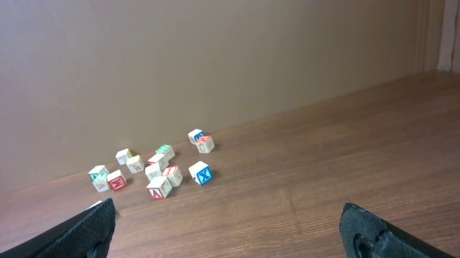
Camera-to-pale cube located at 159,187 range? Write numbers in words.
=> Forty-two centimetres
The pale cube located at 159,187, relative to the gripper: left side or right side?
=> Left
